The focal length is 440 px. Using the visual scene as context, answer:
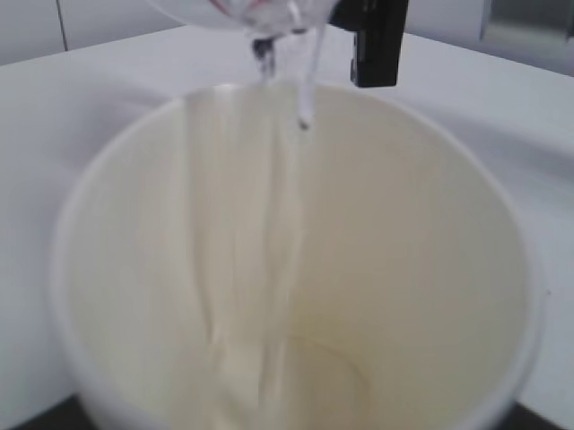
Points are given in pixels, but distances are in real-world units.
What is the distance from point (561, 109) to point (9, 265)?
46.1cm

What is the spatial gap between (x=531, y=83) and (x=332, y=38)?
235 millimetres

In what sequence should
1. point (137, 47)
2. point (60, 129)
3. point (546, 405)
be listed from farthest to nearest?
point (137, 47), point (60, 129), point (546, 405)

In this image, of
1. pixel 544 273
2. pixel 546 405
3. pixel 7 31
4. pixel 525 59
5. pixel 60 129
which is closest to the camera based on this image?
pixel 546 405

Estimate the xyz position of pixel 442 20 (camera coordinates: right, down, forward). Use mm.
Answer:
(209, -242, 598)

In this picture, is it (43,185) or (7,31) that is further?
(7,31)

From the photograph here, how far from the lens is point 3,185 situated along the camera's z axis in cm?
23.4

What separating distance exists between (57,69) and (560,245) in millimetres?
391

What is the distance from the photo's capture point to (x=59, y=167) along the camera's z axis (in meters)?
0.254

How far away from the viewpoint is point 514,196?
0.920 feet

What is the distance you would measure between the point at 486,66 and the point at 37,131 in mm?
472

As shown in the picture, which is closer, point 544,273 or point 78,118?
point 544,273

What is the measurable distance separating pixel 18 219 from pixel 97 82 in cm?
18.4

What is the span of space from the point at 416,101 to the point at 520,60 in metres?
0.244

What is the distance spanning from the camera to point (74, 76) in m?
0.367

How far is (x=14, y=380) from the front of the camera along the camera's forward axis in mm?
146

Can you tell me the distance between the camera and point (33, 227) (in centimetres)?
20.8

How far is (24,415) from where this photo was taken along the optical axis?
13.6cm

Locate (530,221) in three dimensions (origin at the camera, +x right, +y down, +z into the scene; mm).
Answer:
(141, 12, 259)

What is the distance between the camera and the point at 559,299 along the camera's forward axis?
20.6 cm

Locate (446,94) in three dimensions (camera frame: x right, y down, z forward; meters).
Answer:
(0.153, -0.102, 0.428)

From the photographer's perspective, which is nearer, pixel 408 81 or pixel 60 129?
pixel 60 129

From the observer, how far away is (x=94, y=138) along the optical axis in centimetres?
28.5
